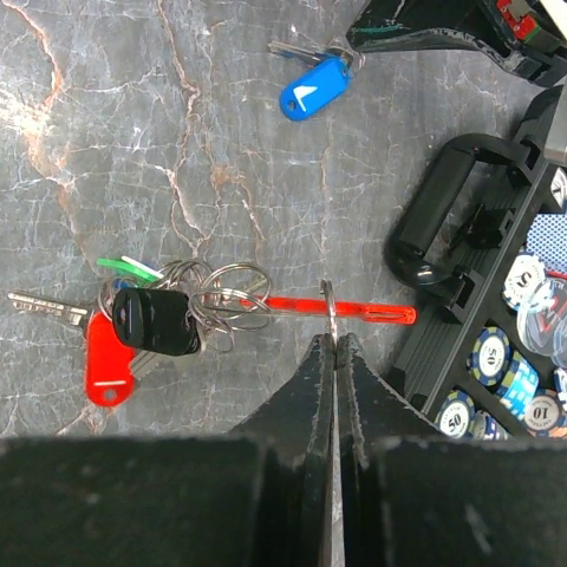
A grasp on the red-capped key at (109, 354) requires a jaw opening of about 1.9 centimetres.
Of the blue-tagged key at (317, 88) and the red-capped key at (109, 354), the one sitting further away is the blue-tagged key.
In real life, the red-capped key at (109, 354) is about 4.3 centimetres long.
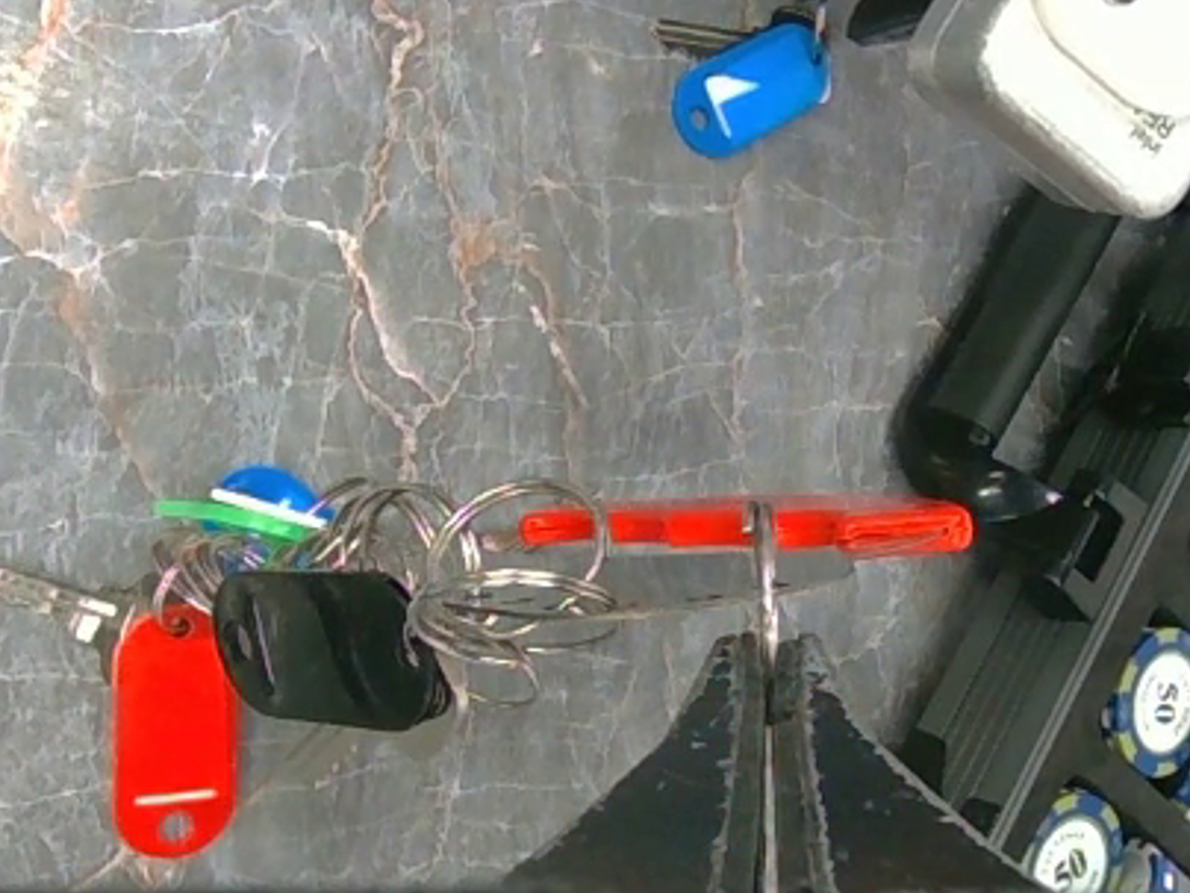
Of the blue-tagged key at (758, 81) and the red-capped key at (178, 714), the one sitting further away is the blue-tagged key.
